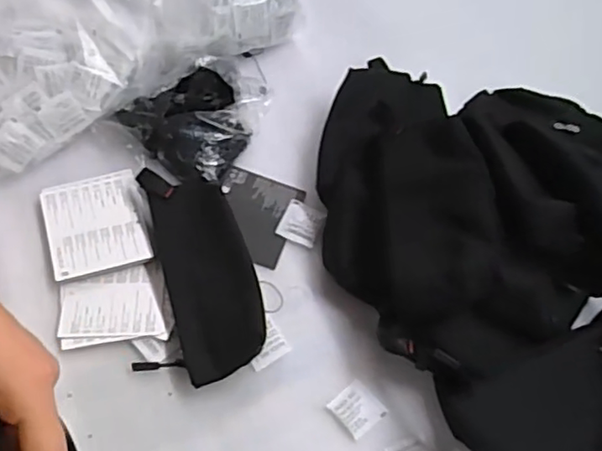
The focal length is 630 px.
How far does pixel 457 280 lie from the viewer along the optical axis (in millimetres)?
522

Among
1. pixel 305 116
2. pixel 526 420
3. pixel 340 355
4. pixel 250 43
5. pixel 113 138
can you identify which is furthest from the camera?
pixel 305 116

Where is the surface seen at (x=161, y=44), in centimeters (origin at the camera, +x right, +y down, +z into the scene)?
(-15.1, -19.6, 67.9)

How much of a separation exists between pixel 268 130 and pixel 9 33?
2.257 feet

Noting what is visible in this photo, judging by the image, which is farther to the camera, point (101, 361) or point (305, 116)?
point (305, 116)

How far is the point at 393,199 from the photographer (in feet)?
1.863

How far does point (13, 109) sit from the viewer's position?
607 millimetres

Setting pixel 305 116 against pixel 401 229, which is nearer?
pixel 401 229

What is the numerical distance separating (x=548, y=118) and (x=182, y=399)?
0.520 metres

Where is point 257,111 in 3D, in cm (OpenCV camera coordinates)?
(-4.8, -12.6, 68.8)

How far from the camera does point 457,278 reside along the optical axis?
52.1 centimetres

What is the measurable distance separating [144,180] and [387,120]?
0.248 metres

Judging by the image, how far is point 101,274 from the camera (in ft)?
1.933

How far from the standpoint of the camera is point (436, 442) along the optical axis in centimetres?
55.8

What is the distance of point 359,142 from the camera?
0.639 m

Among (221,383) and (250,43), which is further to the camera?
(250,43)

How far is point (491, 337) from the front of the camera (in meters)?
0.538

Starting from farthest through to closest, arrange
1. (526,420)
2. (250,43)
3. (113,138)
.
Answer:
(250,43)
(113,138)
(526,420)

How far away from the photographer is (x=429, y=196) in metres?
0.561

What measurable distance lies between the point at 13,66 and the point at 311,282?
1.188 ft

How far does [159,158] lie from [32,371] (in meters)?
0.407

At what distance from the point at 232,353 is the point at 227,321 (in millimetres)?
29

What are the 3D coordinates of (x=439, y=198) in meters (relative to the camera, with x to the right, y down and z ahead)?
(0.124, -0.024, 0.559)
